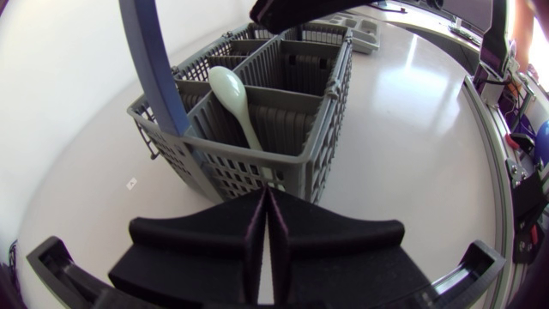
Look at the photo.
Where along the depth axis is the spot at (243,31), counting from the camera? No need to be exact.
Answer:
25 centimetres
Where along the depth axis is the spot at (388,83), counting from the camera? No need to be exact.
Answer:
31 centimetres
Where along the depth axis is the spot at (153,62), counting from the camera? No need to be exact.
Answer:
7 centimetres
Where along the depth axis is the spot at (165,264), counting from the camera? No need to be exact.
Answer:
3 centimetres
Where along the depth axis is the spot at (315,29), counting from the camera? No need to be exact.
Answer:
25 centimetres
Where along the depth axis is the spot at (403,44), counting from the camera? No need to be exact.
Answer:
46 centimetres
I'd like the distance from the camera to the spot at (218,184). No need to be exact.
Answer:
14 centimetres
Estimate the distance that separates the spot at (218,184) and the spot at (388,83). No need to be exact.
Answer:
35 centimetres
